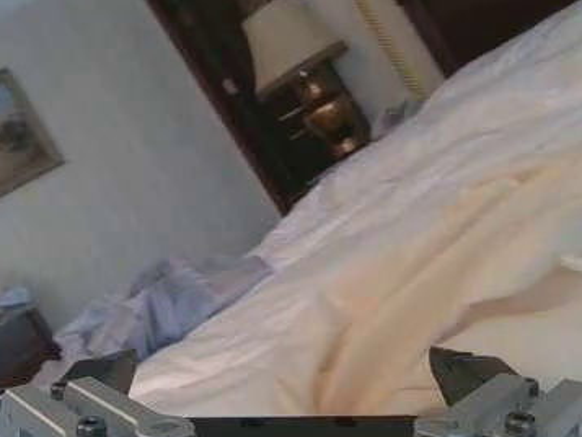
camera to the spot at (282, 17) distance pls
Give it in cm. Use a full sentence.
Measured from the camera, the spot at (282, 17) is 260.1 centimeters away.
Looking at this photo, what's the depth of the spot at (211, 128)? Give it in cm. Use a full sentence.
The spot at (211, 128) has a depth from the camera of 394.0 centimeters.
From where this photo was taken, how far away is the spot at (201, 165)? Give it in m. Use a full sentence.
From where the picture was taken, the spot at (201, 165) is about 3.864 meters away.
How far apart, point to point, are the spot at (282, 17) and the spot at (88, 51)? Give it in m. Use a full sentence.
The spot at (282, 17) and the spot at (88, 51) sit about 1.581 meters from each other.
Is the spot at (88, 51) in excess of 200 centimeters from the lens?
yes
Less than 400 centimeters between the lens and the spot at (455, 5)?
yes
